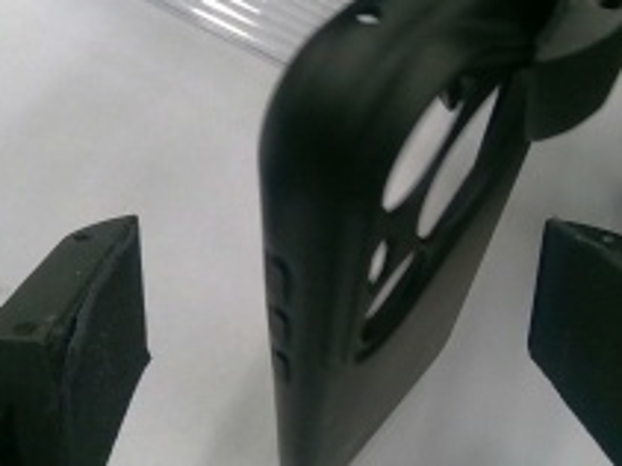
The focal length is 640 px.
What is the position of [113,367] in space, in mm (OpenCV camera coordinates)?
(-29, 19, 90)

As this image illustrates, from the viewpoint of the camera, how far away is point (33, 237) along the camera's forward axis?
23.3 centimetres

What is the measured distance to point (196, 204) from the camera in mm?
262

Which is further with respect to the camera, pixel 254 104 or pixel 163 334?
pixel 254 104

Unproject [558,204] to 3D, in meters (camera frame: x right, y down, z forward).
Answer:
(0.125, -0.014, 0.332)

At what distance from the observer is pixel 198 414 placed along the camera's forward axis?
0.218 meters

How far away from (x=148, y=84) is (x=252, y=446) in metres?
0.167

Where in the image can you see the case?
[372, 237]

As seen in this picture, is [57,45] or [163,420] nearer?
[163,420]

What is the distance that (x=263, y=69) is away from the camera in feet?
1.038

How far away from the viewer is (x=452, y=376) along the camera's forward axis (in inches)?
10.18

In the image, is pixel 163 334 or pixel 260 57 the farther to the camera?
pixel 260 57

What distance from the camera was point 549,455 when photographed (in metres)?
0.254

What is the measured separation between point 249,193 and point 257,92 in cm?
5.9

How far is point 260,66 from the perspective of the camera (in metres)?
0.316

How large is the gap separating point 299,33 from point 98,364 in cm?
28.1

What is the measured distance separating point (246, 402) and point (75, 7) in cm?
20.3

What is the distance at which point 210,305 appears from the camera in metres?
0.241
